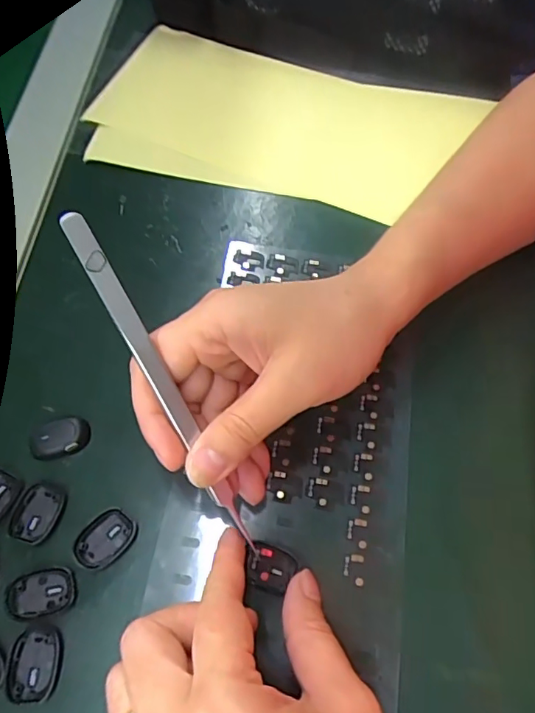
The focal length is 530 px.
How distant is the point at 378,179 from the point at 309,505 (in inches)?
12.30

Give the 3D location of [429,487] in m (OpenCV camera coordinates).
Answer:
(0.078, 0.063, 0.255)

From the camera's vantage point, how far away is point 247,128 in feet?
1.474

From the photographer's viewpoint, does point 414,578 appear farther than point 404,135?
No

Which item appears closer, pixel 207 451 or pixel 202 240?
pixel 207 451

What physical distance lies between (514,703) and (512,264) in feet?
0.704

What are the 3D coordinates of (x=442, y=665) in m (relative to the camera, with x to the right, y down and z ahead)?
(0.073, 0.128, 0.221)

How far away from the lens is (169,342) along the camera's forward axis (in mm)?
216

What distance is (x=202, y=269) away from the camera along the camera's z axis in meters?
0.308

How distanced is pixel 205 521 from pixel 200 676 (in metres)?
0.086

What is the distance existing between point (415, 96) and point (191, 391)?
282 mm

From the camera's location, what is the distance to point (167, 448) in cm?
21.6

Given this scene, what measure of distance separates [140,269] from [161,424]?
0.404 feet

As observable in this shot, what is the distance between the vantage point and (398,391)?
277 mm

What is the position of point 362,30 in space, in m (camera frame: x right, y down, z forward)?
(0.066, -0.226, 0.369)

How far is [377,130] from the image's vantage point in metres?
0.405

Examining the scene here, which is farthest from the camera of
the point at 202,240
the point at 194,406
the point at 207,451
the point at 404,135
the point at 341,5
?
the point at 404,135

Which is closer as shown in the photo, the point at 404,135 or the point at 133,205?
the point at 133,205

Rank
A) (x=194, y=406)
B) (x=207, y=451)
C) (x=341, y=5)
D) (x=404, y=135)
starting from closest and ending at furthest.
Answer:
(x=207, y=451) → (x=194, y=406) → (x=341, y=5) → (x=404, y=135)

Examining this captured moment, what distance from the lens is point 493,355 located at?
29.5 centimetres

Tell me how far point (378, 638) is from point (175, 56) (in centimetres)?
42.2

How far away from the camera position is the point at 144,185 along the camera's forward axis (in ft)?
1.107

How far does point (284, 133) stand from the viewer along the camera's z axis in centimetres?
43.7
